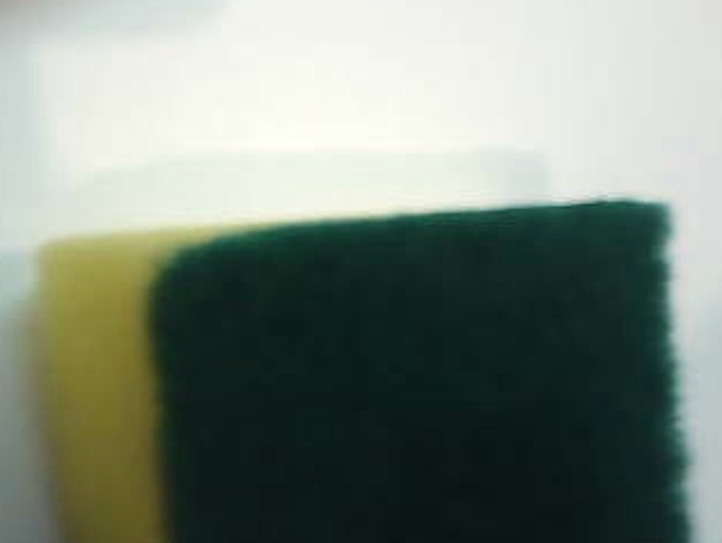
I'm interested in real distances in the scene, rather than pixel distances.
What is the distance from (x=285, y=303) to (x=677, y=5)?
9.8 centimetres

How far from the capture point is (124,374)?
0.354ft

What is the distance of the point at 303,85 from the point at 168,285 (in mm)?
30

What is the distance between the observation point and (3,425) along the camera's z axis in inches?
4.13

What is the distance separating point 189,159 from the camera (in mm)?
116

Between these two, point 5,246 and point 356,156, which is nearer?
point 5,246

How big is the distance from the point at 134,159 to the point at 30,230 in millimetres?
13

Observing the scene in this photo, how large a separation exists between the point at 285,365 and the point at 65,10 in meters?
0.043

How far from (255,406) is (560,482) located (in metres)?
0.032

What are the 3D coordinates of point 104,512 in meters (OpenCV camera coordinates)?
(-0.025, 0.023, 0.107)

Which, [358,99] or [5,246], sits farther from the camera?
[358,99]

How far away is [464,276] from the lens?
0.109m

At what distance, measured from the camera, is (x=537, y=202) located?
0.148m

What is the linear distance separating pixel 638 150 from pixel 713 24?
32mm

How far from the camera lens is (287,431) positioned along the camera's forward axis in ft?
0.342

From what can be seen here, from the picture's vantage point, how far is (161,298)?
4.33 inches

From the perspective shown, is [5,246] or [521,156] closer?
[5,246]

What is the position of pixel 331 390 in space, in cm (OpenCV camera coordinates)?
(-0.3, 1.2, 10.5)

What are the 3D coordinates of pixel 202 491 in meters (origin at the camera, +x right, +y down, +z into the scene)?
(-0.015, 0.021, 0.105)

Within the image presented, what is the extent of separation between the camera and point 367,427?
104mm

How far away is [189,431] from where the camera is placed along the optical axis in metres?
0.106
